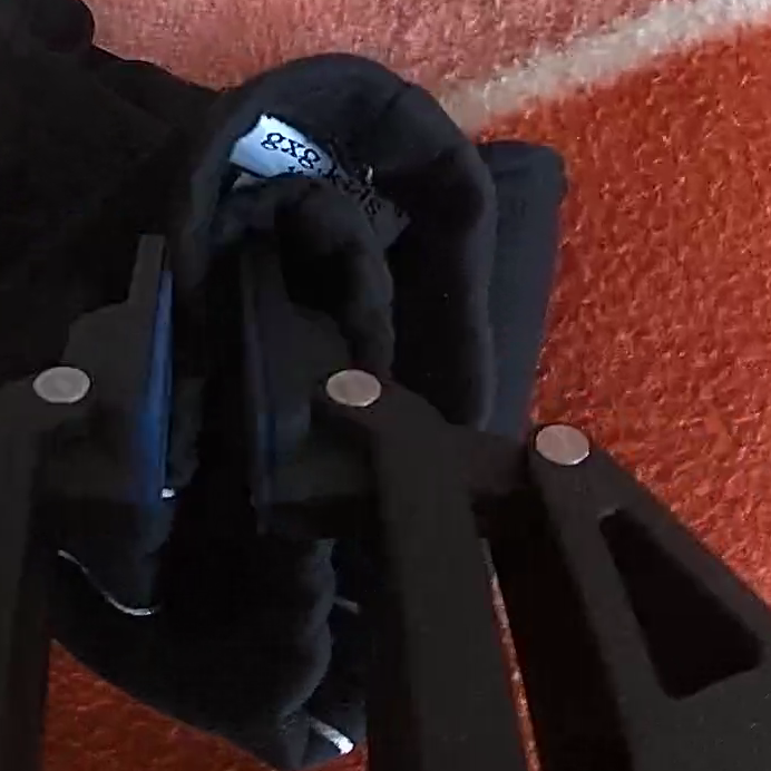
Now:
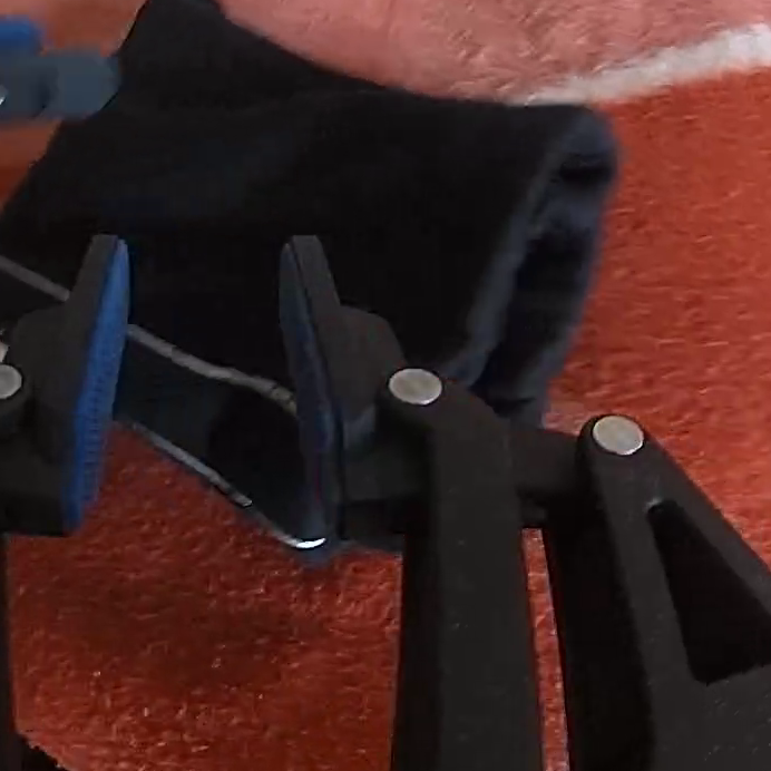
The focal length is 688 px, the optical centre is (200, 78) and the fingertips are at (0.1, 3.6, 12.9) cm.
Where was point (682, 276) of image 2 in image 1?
[702, 334]
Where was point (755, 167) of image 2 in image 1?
out of view
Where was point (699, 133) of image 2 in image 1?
[714, 123]
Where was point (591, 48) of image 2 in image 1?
[560, 7]
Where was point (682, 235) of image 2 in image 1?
[702, 278]
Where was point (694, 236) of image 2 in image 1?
[718, 278]
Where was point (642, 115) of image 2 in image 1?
[635, 103]
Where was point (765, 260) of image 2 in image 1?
out of view
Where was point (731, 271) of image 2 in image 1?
[766, 322]
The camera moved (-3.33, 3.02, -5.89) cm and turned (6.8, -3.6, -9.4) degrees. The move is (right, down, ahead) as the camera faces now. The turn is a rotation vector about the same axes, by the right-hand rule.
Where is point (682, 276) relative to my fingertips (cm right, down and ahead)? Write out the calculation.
Match in image 1: (702, 334)
Lens distortion: too large to triangulate
Depth ≈ 16.0 cm
Right of the camera ≈ 14.3 cm
Down from the camera ≈ 5.9 cm
From the fingertips = (right, down, depth) − fingertips = (14.3, 5.9, 16.0) − (0.1, 3.6, 12.9) = (14.2, 2.3, 3.1) cm
Between the fingers? no
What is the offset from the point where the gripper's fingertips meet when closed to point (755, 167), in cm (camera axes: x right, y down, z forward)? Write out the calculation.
Match in image 1: out of view, so can't triangulate
Depth ≈ 16.6 cm
Right of the camera ≈ 17.9 cm
Down from the camera ≈ 2.9 cm
From the fingertips = (right, down, depth) − fingertips = (17.9, 2.9, 16.6) − (0.1, 3.6, 12.9) = (17.8, -0.7, 3.7) cm
Between the fingers? no
